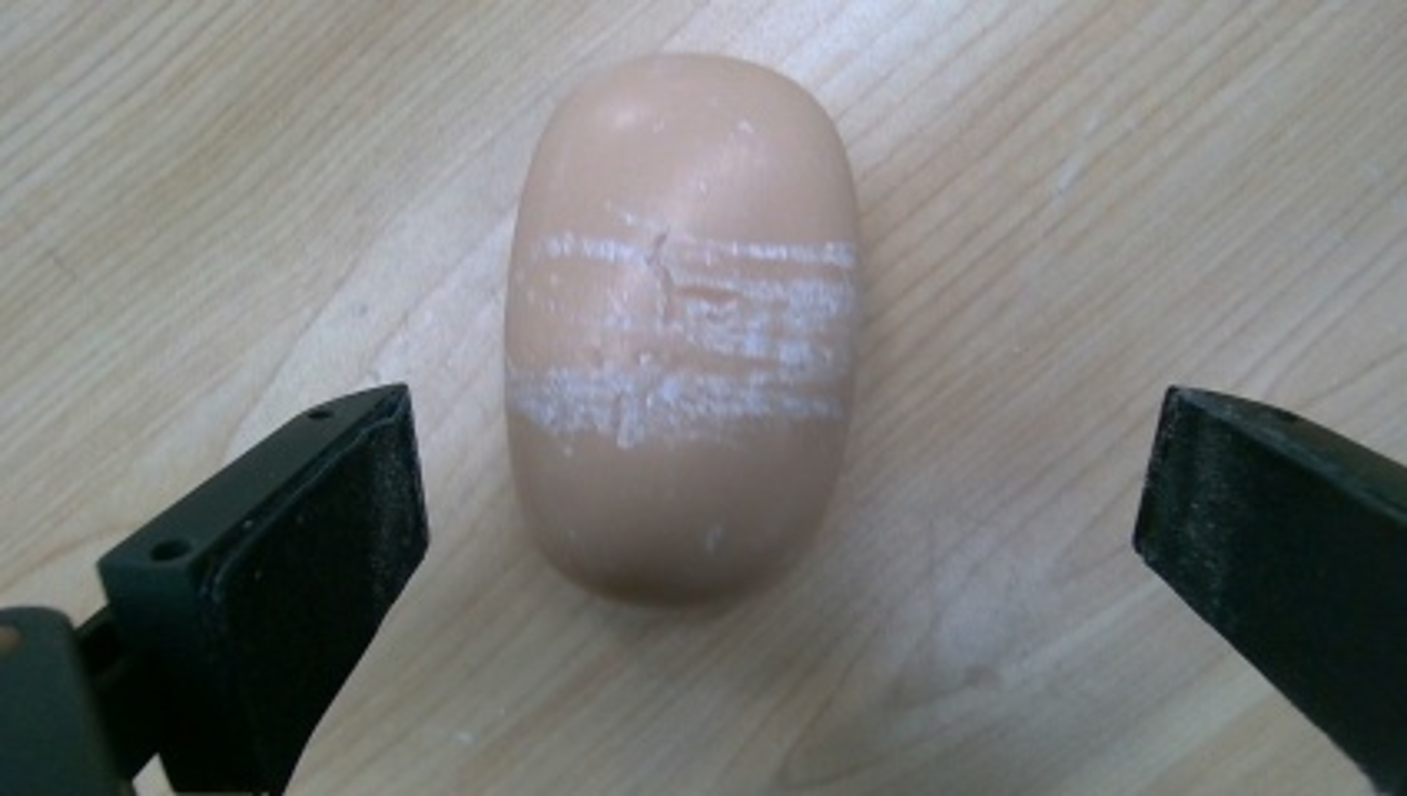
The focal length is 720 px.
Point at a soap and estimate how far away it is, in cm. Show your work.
Location: (681, 313)
Endpoints: (681, 54), (681, 601)
Apparent size = 601 − 54 = 547 px
Physical size ≈ 8.8 cm
Distance = focal length × physical size ÷ apparent size = 720 × 8.8 ÷ 547 = 11.6 cm
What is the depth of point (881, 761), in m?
0.144
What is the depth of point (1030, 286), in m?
0.134
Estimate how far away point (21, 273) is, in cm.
13.4
